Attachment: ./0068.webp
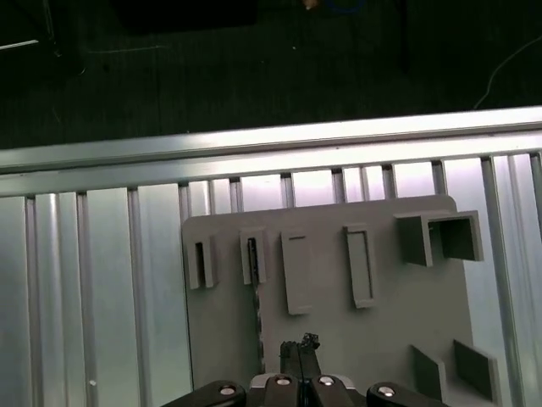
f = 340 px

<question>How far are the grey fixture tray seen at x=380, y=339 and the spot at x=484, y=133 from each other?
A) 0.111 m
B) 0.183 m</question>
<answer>B)</answer>
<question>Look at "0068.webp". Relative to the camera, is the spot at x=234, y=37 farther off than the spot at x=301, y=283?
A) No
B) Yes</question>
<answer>B)</answer>
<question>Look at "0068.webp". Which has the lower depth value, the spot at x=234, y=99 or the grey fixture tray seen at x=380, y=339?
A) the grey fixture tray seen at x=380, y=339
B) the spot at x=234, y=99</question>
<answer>A)</answer>
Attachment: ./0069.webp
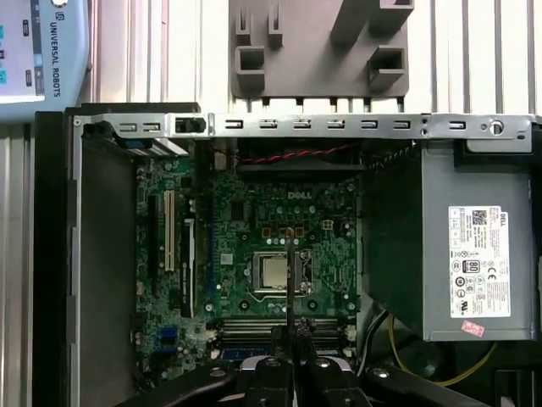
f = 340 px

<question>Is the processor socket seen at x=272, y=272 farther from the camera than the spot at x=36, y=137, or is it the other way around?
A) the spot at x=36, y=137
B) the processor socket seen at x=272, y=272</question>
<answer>B)</answer>
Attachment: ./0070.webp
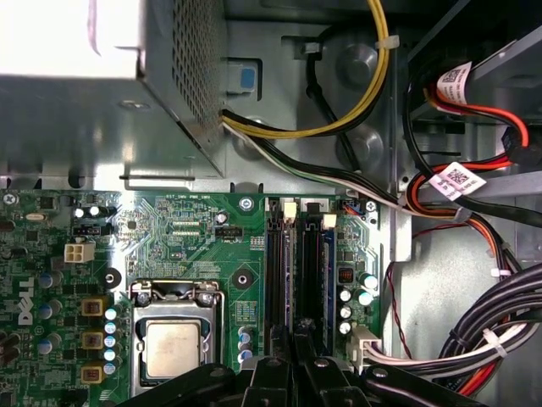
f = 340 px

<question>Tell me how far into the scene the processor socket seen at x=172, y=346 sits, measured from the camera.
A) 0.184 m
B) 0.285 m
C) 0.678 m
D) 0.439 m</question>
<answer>A)</answer>
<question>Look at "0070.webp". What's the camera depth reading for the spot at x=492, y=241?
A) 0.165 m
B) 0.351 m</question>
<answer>A)</answer>
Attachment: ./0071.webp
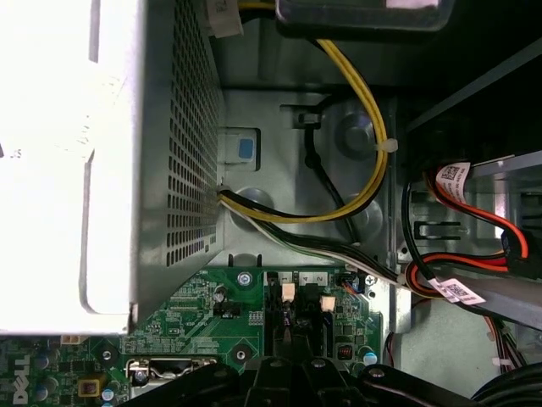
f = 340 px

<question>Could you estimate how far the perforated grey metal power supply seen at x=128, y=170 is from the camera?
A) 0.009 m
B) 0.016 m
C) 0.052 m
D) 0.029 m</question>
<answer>C)</answer>
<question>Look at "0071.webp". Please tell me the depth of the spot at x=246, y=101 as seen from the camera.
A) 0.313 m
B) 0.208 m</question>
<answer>B)</answer>
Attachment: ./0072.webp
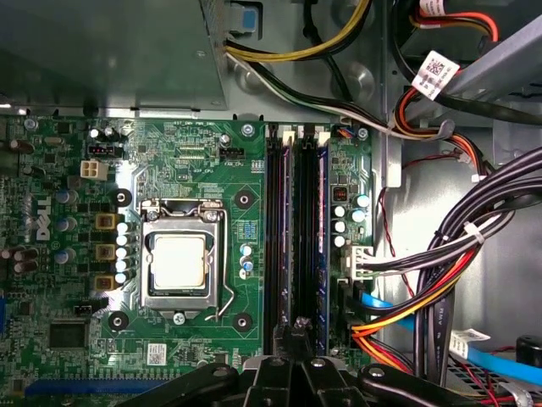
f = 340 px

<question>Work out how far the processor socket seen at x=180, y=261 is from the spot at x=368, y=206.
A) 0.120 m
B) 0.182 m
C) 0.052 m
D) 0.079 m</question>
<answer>A)</answer>
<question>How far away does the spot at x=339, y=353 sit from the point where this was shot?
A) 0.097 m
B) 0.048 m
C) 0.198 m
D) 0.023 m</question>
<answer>C)</answer>
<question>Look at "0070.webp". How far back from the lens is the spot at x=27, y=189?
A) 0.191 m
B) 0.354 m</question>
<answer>A)</answer>
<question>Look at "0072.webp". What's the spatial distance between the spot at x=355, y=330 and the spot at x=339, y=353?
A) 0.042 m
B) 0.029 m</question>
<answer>B)</answer>
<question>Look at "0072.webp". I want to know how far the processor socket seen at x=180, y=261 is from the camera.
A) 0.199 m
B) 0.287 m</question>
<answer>A)</answer>
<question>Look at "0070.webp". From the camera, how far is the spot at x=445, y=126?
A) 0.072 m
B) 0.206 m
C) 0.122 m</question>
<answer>B)</answer>
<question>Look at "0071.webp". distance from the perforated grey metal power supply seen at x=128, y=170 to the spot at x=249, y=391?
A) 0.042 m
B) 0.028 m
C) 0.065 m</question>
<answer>C)</answer>
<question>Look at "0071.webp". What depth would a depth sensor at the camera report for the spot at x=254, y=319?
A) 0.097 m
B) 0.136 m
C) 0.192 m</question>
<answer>C)</answer>
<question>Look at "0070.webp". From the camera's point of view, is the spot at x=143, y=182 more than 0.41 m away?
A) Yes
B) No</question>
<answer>B)</answer>
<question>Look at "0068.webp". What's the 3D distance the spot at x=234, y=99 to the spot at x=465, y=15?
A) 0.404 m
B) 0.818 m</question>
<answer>B)</answer>
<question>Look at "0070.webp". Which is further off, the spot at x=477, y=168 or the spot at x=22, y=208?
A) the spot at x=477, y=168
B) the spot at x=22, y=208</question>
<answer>B)</answer>
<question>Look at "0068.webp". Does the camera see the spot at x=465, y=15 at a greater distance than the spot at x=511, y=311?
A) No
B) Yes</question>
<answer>B)</answer>
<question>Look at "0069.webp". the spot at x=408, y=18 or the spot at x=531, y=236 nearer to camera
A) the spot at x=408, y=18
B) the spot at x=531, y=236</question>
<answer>B)</answer>
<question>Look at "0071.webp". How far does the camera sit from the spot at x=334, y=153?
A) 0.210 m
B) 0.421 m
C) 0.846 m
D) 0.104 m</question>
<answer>A)</answer>
